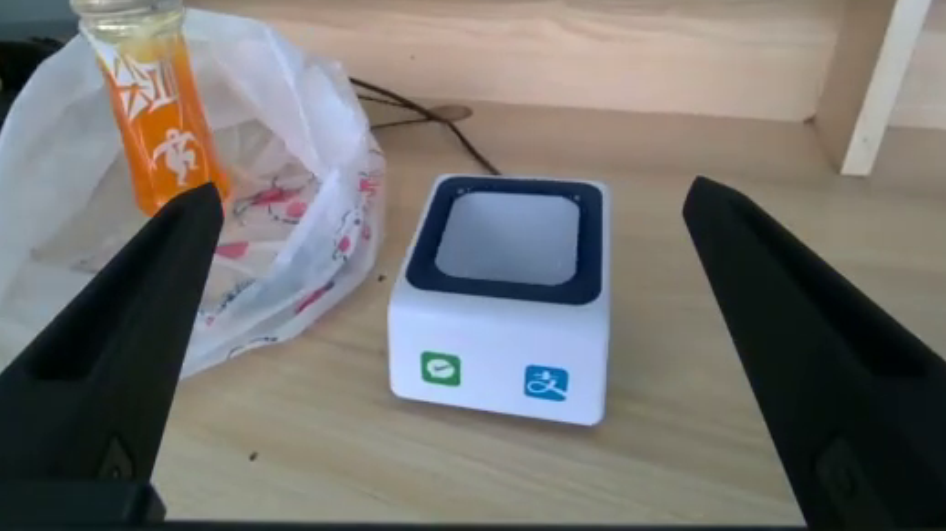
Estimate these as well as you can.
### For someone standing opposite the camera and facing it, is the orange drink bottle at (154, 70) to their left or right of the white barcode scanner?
Right.

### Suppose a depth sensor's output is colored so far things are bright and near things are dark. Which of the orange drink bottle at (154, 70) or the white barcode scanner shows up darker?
The white barcode scanner.

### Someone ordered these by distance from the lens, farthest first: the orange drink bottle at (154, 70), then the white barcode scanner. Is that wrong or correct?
Correct.

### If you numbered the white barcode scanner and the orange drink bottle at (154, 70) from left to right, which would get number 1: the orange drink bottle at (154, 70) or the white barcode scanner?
The orange drink bottle.

